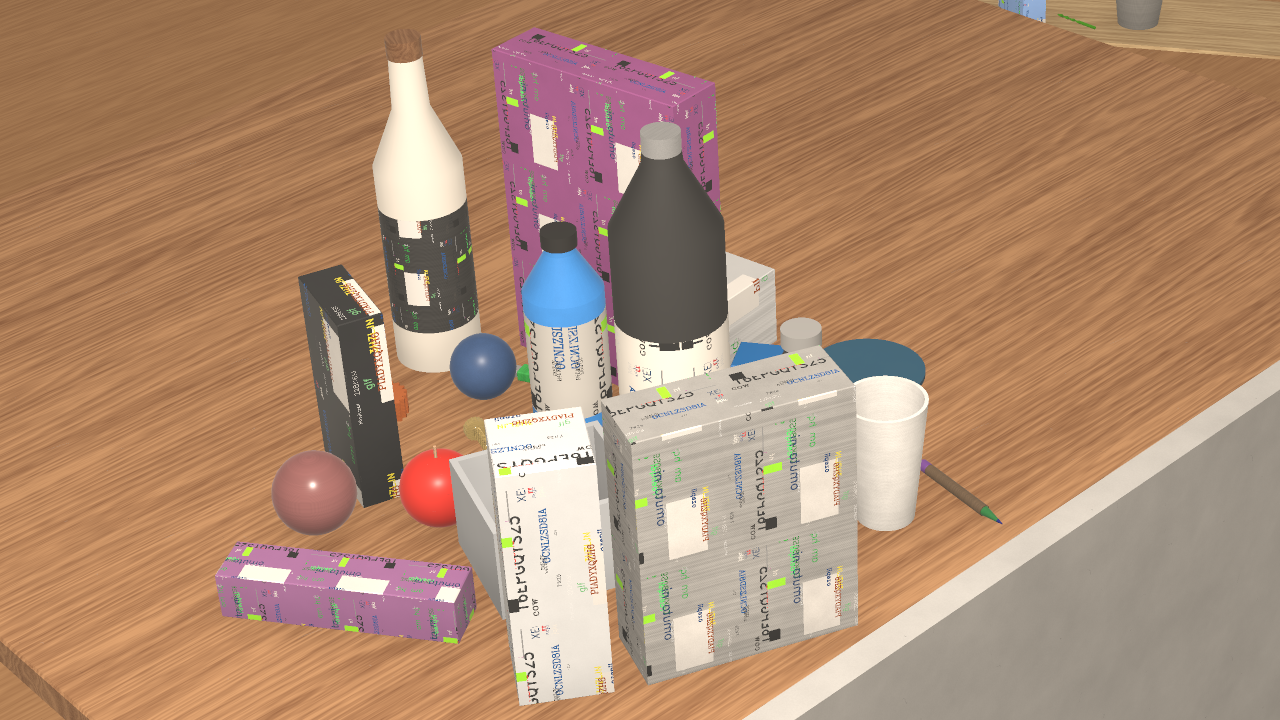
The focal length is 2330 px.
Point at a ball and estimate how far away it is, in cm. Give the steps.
Location: (483, 366)
Endpoints: (459, 343), (506, 389)
Span in the image = sqrt((506 - 459)**2 + (389 - 343)**2) = 66 px
Physical span ~ 5.5 cm
Distance from the camera = focal length * physical span / span in the image = 2330 * 5.5 / 66 = 194.2 cm
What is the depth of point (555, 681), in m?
1.64
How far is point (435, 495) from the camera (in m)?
1.80
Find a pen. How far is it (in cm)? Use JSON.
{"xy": [957, 490], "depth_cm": 182.5}
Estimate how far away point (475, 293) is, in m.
2.03
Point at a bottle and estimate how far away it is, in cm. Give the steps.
Location: (423, 218)
Endpoints: (402, 29), (440, 371)
Span in the image = sqrt((440 - 402)**2 + (371 - 29)**2) = 344 px
Physical span ~ 30.6 cm
Distance from the camera = focal length * physical span / span in the image = 2330 * 30.6 / 344 = 207.3 cm
